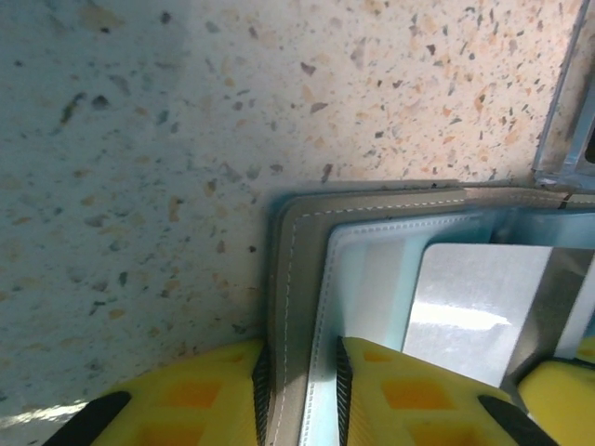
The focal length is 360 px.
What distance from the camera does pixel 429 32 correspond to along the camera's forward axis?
0.253 ft

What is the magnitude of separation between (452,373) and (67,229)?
74 mm

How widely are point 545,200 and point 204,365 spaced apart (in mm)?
117

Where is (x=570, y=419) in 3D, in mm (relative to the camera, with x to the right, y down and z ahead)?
(80, 58, 105)

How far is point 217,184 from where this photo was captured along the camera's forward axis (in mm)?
69

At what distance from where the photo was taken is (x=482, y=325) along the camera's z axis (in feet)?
0.358

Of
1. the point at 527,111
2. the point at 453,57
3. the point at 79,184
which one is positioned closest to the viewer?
the point at 79,184

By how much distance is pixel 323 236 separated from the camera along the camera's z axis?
82 mm

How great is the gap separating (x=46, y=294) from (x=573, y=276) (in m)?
0.133

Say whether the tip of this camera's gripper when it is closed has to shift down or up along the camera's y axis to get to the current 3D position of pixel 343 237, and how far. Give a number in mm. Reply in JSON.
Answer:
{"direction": "up", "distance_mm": 31}

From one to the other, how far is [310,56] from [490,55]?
5.0cm

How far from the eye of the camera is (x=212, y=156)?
0.217ft

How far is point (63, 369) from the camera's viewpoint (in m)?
0.069

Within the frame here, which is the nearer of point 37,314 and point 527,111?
point 37,314

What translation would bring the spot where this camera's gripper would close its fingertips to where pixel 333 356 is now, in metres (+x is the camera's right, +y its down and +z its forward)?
(0.008, 0.002, 0.004)

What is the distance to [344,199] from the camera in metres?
0.082

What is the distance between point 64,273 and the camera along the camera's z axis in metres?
0.062

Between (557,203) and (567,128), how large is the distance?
0.97 inches

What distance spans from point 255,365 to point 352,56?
2.55 inches

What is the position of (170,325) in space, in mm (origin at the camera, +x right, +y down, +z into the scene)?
(-27, 22, 76)

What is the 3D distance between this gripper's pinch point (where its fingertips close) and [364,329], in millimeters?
18

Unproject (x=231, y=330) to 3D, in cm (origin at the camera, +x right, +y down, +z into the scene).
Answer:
(-1.5, 2.5, 8.5)

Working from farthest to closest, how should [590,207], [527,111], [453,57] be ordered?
[590,207] > [527,111] > [453,57]

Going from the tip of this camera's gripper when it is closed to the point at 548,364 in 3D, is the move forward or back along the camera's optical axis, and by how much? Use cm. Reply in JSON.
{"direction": "forward", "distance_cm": 2.1}

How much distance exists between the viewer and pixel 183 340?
79 mm

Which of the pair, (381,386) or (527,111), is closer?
(381,386)

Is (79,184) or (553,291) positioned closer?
(79,184)
